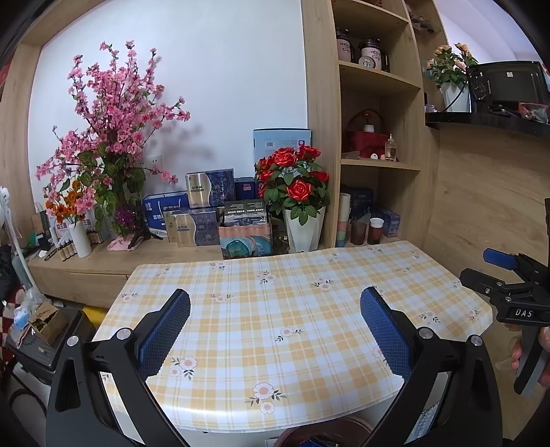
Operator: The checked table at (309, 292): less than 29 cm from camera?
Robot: No
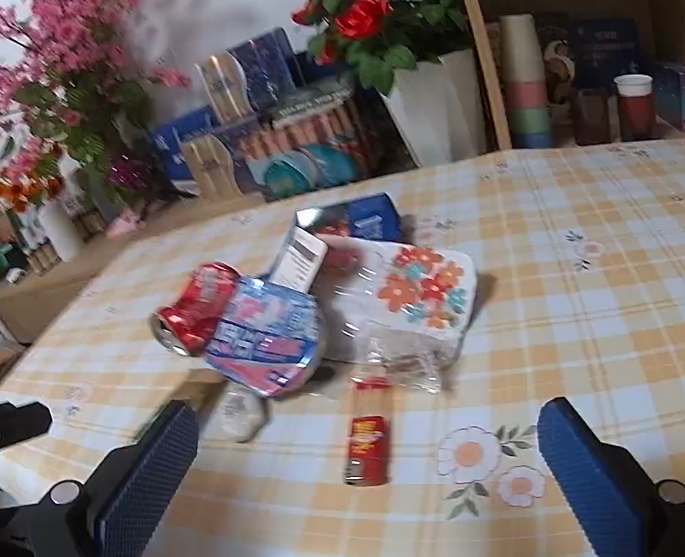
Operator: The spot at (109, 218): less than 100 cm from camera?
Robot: No
